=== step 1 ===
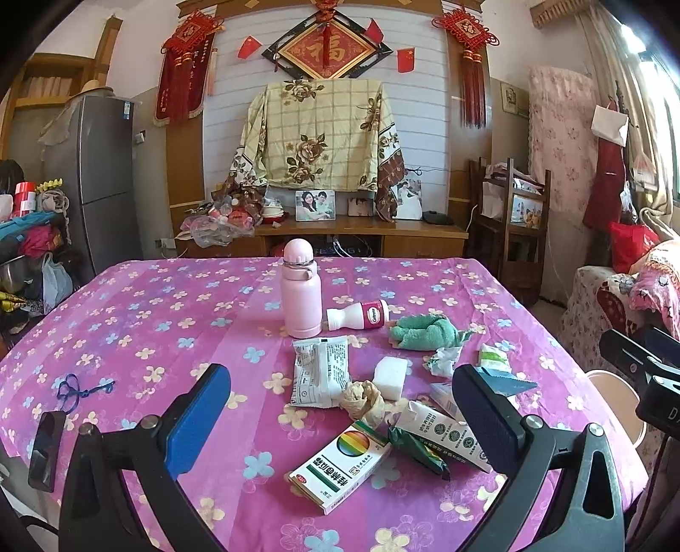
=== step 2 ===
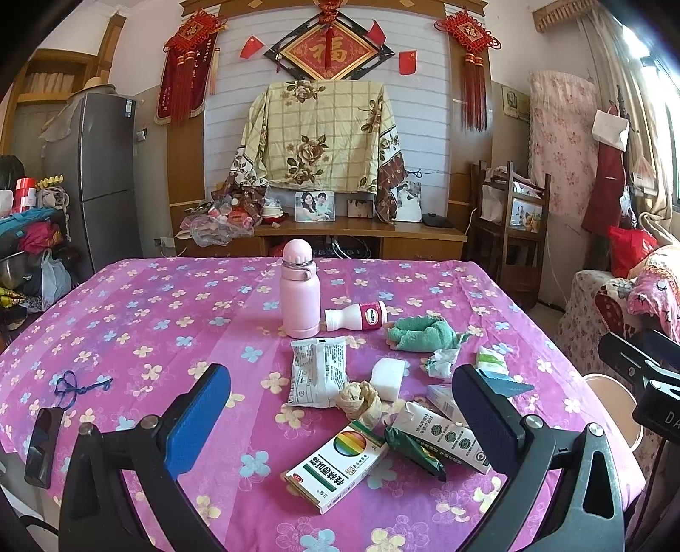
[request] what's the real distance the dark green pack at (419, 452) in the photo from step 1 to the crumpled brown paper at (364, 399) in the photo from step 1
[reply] 9.0 cm.
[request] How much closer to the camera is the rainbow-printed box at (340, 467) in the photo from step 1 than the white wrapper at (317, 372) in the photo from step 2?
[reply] 12.8 cm.
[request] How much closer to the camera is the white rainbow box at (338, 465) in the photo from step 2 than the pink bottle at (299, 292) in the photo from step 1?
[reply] 19.6 cm.
